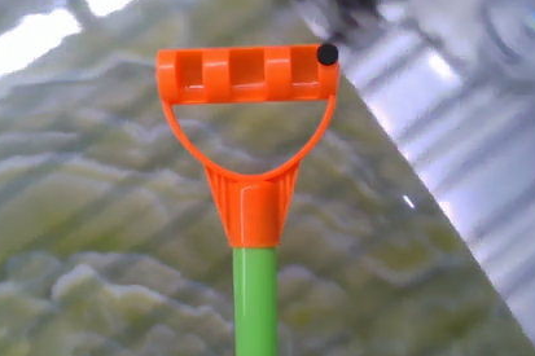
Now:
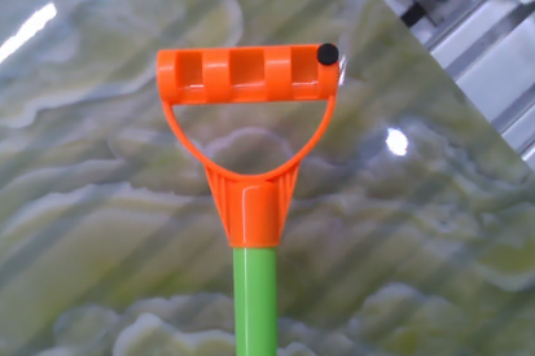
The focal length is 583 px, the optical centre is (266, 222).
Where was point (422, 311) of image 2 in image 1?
[317, 291]
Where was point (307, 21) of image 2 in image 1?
[249, 36]
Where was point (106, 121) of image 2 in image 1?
[70, 100]
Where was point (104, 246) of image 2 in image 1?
[55, 204]
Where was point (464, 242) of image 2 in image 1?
[359, 238]
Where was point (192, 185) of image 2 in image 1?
[134, 161]
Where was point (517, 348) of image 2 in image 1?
[393, 334]
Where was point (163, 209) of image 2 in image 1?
[108, 178]
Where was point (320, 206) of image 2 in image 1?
hidden
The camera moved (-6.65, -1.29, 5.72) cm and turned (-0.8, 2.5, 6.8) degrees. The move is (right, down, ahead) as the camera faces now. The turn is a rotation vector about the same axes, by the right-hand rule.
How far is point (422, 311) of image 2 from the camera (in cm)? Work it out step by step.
Match in image 1: (317, 291)
Lens distortion: small
Without the rotation = (317, 291) rotated by (0.8, -2.5, -6.8) degrees = (299, 278)
Parallax in x = 299 - 422 = -123 px
Pixels from centre = 299 - 266 = 33 px
Depth = (focal length × move right - pixels from centre × move ahead) / parallax = (583 × (-6.65) - 33 × 5.72) / (-123) = (-3876.95 - 188.76) / (-123) = -4065.71 / (-123) = 33.1 cm
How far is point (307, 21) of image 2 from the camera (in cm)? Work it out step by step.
Match in image 1: (249, 36)
Lens distortion: small
Without the rotation = (249, 36) rotated by (0.8, -2.5, -6.8) degrees = (201, 31)
Parallax in x = 201 - 307 = -106 px
Pixels from centre = 201 - 266 = -65 px
Depth = (focal length × move right - pixels from centre × move ahead) / parallax = (583 × (-6.65) - (-65) × 5.72) / (-106) = (-3876.95 - (-371.8)) / (-106) = -3505.15 / (-106) = 33.1 cm
